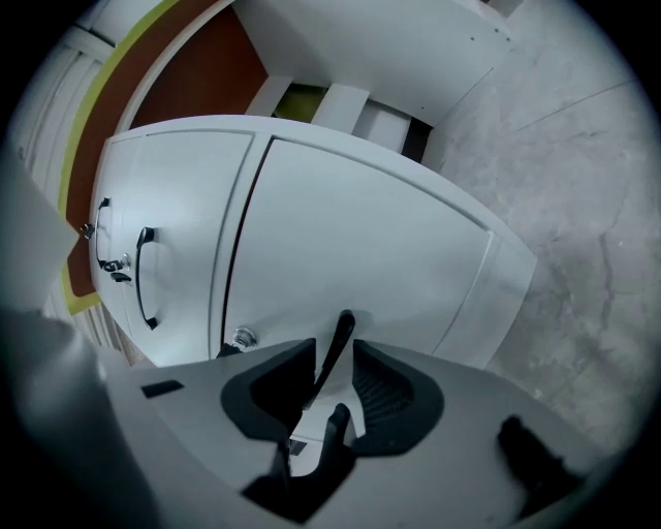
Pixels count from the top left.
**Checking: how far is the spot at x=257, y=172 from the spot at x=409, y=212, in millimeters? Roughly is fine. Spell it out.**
one hundred four millimetres

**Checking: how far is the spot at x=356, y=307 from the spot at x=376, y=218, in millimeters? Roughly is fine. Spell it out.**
sixty-four millimetres

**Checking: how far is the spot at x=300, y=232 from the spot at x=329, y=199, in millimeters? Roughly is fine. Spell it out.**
thirty millimetres

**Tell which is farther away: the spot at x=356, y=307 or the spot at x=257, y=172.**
the spot at x=356, y=307

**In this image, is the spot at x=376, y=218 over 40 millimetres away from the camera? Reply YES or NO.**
YES

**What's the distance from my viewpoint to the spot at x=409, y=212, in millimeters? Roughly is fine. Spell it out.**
ninety-nine millimetres

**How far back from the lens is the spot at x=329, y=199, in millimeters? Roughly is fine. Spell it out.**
one hundred millimetres

